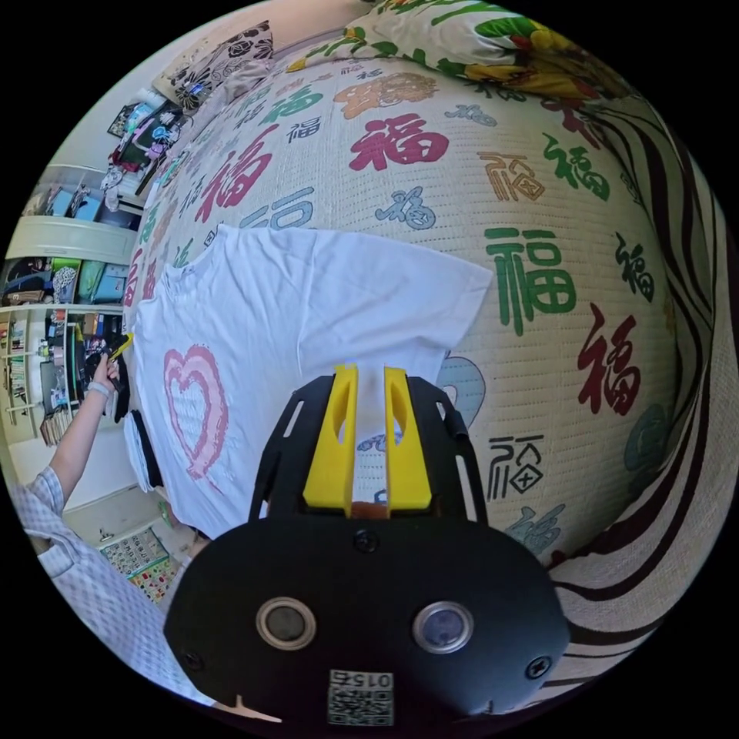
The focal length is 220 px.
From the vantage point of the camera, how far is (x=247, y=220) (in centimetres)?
23.2

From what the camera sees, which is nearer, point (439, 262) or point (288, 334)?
point (439, 262)

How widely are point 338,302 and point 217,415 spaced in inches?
9.76

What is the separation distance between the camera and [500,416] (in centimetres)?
17.4

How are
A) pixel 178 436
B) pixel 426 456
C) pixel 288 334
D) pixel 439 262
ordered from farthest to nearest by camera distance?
pixel 178 436 → pixel 288 334 → pixel 439 262 → pixel 426 456

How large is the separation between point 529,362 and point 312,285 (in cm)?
22.4

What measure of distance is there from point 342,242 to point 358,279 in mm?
48

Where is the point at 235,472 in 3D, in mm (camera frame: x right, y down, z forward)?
(-206, 151, 279)

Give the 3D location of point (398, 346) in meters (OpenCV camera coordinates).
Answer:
(0.027, -0.025, 0.191)

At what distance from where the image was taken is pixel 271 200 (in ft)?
0.716

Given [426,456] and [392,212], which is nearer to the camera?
[426,456]

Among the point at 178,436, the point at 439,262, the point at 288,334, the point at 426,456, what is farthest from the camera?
the point at 178,436

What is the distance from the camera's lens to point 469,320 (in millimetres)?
174

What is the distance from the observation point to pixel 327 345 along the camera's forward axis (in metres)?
0.210

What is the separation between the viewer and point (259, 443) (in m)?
0.252

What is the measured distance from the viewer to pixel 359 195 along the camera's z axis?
0.617ft

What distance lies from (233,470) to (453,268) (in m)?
0.393

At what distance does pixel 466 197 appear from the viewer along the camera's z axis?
0.159m

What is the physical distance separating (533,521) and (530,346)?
19.5 cm

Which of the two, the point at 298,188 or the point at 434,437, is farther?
the point at 298,188

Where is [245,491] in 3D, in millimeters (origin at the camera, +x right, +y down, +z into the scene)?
(-192, 182, 278)

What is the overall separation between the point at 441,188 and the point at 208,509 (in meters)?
0.673

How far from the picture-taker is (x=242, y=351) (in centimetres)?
24.6
